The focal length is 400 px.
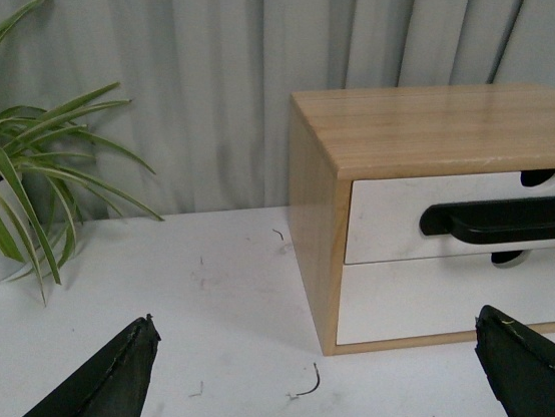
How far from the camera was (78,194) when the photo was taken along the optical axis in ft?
1.968

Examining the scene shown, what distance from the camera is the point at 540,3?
517 millimetres

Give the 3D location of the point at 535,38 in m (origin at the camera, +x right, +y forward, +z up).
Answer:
(0.339, 0.540, 0.223)

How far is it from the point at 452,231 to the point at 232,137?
0.352m

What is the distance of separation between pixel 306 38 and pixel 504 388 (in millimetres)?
498

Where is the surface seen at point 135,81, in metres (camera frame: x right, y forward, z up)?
(-0.186, 0.526, 0.166)

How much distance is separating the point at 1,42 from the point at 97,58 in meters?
0.110

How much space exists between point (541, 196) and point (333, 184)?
175 mm

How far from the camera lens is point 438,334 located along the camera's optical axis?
0.400 metres

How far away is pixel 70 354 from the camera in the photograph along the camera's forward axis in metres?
0.402

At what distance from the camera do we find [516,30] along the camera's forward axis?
0.533m

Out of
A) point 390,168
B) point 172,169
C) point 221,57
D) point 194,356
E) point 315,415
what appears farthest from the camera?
point 172,169

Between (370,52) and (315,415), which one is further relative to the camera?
(370,52)

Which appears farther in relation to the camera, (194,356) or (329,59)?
(329,59)

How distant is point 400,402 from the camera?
0.356 metres

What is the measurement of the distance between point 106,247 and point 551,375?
580 millimetres

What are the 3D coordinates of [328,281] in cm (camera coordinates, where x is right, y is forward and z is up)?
(4.5, 35.5, -6.5)

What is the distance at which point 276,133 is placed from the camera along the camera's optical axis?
0.577 m

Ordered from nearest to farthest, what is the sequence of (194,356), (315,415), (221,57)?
1. (315,415)
2. (194,356)
3. (221,57)

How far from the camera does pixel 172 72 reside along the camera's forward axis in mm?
528

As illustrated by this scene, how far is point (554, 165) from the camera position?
0.320 metres

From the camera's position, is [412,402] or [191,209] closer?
[412,402]

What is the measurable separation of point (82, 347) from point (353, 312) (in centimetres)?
28.4
